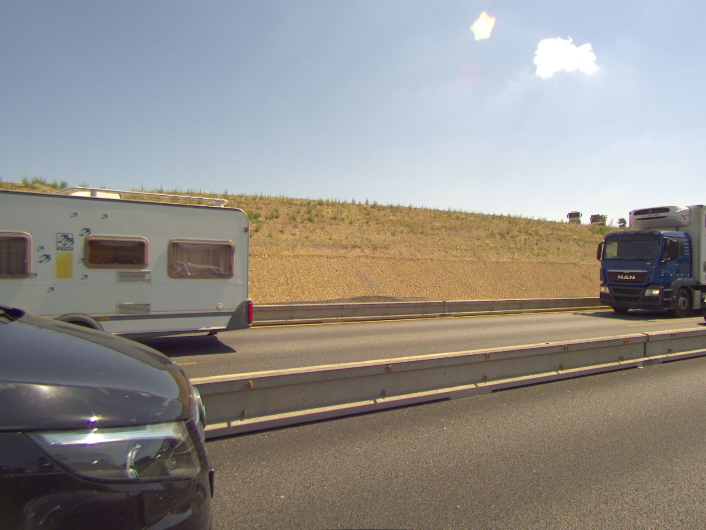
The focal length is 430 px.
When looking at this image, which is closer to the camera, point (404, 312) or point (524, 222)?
point (404, 312)

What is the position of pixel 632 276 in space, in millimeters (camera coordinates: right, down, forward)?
(10390, 410, 15685)

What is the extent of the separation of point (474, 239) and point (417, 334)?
56.0 metres

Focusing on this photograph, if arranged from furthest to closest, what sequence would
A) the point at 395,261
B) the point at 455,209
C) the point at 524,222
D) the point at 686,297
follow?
the point at 524,222 → the point at 455,209 → the point at 395,261 → the point at 686,297

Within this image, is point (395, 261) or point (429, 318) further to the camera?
point (395, 261)

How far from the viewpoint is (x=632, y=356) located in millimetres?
6922

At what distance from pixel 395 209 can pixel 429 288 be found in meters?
24.1

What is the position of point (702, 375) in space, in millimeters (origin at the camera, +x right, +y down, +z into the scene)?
(5094, 1533, 6088)

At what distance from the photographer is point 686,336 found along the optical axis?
7895mm

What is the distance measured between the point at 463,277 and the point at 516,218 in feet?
120

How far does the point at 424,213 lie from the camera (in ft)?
217

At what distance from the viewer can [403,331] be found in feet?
33.0

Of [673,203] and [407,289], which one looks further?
[407,289]

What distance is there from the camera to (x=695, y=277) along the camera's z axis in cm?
1570

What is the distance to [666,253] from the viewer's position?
49.7 ft

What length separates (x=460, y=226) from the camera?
65748 mm

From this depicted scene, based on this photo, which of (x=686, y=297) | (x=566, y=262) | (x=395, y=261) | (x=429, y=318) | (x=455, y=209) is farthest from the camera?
(x=455, y=209)

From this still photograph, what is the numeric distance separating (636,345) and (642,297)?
396 inches

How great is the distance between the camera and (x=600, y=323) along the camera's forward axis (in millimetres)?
12131

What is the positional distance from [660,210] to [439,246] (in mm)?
35527

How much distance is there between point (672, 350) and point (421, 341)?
447 cm

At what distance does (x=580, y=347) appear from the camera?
637 centimetres

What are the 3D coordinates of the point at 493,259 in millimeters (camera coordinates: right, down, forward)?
(17503, -638, 53005)
